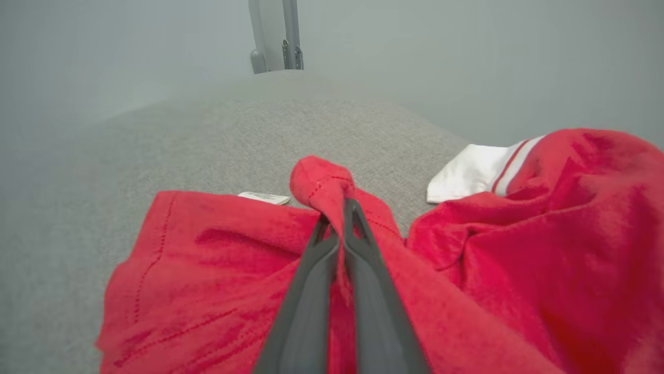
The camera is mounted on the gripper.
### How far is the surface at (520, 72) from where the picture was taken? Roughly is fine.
roughly 41 cm

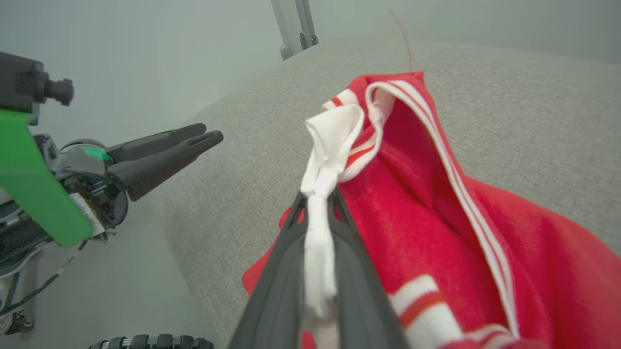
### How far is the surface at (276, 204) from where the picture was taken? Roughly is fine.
roughly 23 cm

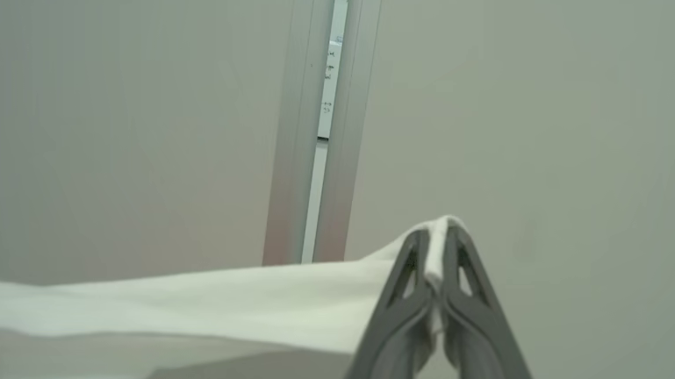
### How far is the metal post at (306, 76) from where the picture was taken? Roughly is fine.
roughly 45 cm

